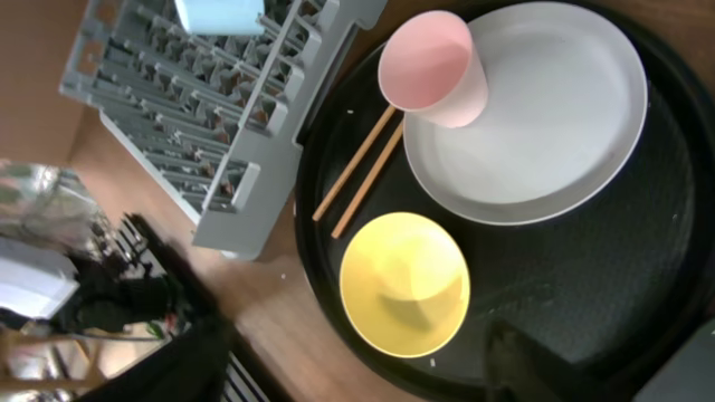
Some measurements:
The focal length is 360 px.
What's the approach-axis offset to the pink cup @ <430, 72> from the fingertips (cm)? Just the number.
27.2
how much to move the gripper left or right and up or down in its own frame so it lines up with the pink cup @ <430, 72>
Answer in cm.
6.7 to the right and 4.1 up
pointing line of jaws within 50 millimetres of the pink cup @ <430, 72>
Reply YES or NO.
NO
